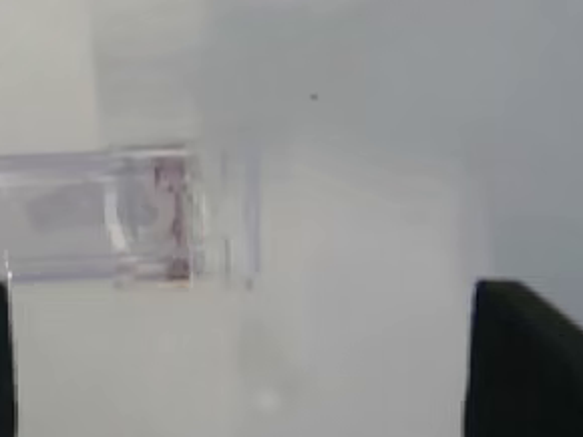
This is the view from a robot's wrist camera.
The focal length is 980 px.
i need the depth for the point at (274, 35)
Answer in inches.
9.4 in.
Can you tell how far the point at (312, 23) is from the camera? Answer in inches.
9.4 in.
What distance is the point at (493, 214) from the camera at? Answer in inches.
10.3 in.
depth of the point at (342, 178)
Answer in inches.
10.0 in.
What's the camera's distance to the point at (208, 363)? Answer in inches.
10.5 in.
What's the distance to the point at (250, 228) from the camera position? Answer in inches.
10.1 in.
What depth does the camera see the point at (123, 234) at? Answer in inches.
10.0 in.
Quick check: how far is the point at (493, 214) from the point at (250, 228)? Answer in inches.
2.5 in.
